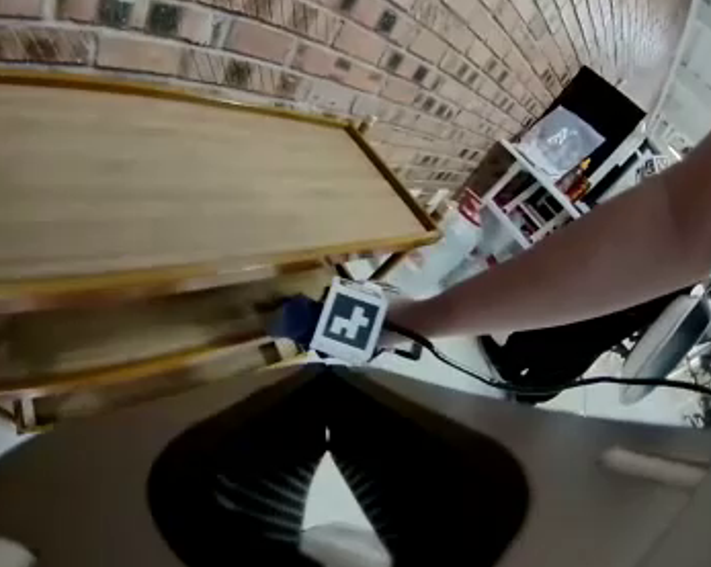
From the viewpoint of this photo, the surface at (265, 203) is 31.2 cm away.
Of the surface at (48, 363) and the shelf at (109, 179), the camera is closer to the shelf at (109, 179).
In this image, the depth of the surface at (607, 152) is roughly 101.6 cm.
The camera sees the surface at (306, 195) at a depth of 36.1 cm.
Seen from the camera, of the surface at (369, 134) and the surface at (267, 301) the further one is the surface at (369, 134).
